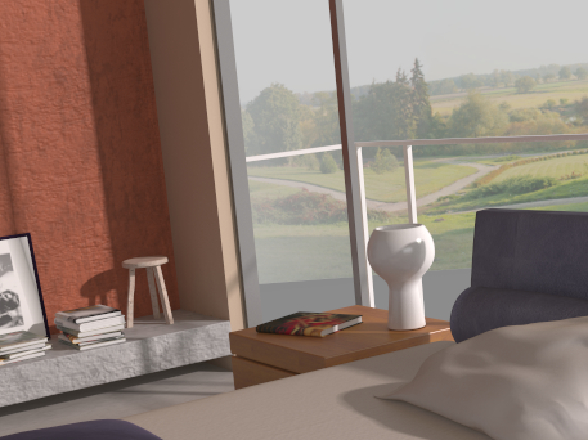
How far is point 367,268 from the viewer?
20.5 ft

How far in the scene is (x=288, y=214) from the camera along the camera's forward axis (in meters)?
22.9

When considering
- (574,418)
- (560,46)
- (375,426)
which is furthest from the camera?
(560,46)

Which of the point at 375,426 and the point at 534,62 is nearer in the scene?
the point at 375,426

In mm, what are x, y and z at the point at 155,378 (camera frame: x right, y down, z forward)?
(-723, 826, 5867)

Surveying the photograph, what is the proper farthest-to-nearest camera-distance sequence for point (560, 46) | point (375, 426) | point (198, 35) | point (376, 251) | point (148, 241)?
point (560, 46) → point (148, 241) → point (198, 35) → point (376, 251) → point (375, 426)

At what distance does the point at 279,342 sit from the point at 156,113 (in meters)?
2.68

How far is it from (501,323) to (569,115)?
19.5 meters

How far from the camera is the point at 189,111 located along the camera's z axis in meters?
5.86

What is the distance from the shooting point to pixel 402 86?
73.3ft

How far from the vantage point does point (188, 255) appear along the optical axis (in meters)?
6.12

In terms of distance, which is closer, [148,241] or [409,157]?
[409,157]

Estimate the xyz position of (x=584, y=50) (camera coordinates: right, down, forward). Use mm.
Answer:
(5380, -3110, 21820)

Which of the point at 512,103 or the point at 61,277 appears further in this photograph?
the point at 512,103

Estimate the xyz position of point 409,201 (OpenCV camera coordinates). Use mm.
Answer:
(584, -91, 5845)

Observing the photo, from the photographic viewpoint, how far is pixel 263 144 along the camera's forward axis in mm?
22819

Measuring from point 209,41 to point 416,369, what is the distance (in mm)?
2883

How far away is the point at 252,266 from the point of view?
5843mm

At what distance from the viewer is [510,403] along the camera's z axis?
2.51 metres

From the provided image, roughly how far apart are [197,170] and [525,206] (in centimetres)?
1714

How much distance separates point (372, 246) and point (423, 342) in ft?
1.17

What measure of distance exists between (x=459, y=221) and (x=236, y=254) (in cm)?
1704

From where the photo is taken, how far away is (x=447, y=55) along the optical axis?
2216 centimetres
